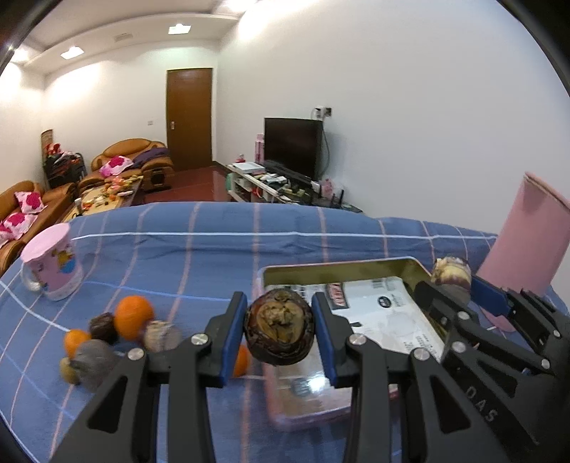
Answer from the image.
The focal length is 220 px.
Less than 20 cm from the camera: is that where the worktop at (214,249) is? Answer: No
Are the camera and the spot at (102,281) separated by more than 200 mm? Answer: Yes
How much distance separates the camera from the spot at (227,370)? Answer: 6.7 cm
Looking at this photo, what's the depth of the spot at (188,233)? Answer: 28.2 cm
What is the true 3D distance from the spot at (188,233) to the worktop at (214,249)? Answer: 4.5 cm
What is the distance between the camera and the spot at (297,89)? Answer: 158.6 cm
